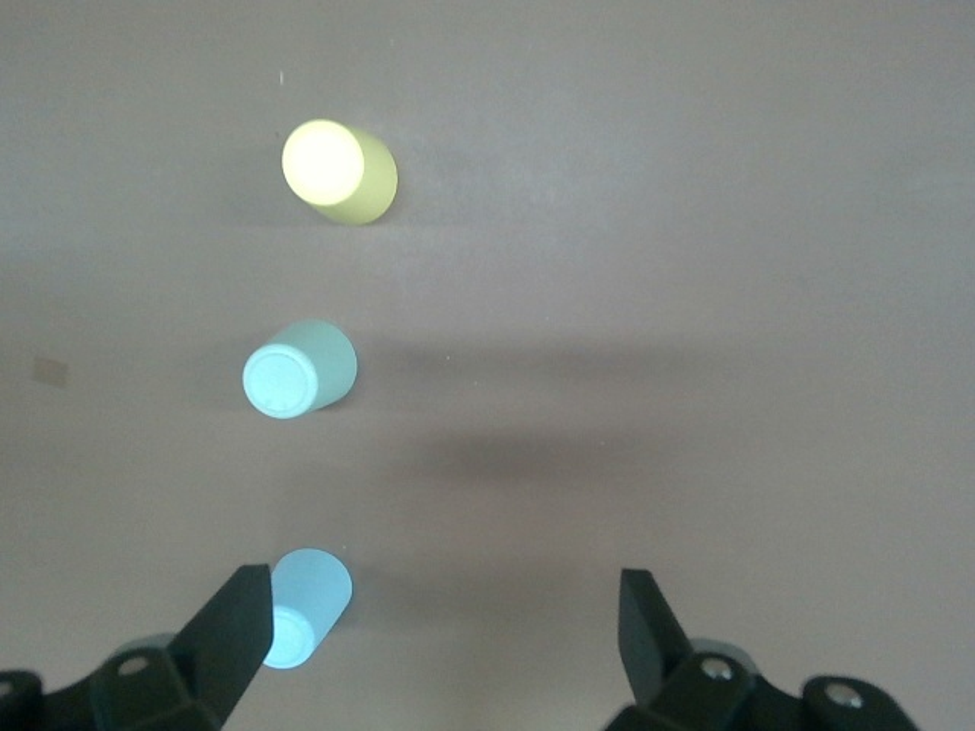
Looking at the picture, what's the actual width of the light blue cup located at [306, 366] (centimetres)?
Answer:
6 centimetres
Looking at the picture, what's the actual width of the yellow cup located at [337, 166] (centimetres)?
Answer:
6 centimetres
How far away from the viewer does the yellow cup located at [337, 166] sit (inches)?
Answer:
16 inches
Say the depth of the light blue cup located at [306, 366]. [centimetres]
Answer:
43 centimetres
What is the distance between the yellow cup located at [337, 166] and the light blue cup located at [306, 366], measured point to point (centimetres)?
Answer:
14 centimetres
